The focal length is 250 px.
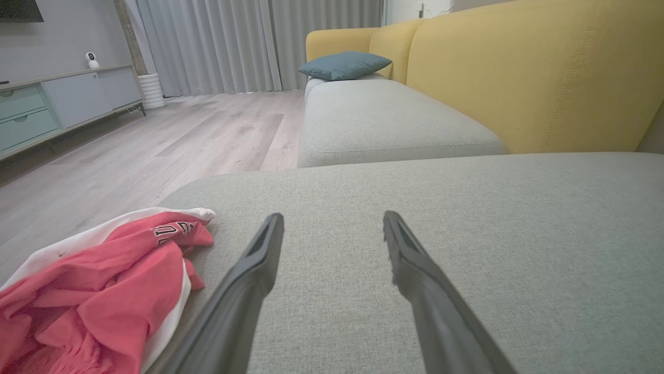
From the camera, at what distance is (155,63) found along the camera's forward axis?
3282mm

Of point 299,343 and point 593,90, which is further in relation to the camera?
point 593,90

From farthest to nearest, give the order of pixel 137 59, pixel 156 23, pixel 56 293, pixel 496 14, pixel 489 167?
pixel 156 23 > pixel 137 59 > pixel 496 14 > pixel 489 167 > pixel 56 293

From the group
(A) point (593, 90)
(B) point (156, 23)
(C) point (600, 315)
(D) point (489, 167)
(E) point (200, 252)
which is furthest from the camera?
(B) point (156, 23)

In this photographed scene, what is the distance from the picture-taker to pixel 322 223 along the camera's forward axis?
0.314m

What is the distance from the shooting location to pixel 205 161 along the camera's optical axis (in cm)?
147.7

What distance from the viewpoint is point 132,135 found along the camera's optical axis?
2.003m

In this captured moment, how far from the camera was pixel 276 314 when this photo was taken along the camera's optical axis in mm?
219

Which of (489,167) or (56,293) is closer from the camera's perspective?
(56,293)

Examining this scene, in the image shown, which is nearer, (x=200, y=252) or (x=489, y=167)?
(x=200, y=252)

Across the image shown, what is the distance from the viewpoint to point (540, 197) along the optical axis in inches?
12.98

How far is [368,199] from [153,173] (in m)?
1.452

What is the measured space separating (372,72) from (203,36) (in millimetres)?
2719

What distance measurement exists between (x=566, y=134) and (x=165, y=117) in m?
3.004

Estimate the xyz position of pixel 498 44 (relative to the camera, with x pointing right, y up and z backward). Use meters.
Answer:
(0.493, 0.457, -0.729)

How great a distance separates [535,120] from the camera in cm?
61.9

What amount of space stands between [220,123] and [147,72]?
1.554m

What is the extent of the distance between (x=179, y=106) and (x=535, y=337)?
354.3cm

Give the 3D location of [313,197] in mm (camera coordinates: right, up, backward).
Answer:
(-27, 1, -370)

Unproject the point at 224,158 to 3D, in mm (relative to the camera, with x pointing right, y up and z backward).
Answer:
(-642, 240, -1504)

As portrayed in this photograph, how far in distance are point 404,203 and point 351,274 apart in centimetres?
13.6

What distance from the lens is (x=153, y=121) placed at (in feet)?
7.736

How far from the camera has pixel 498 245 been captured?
0.865 ft
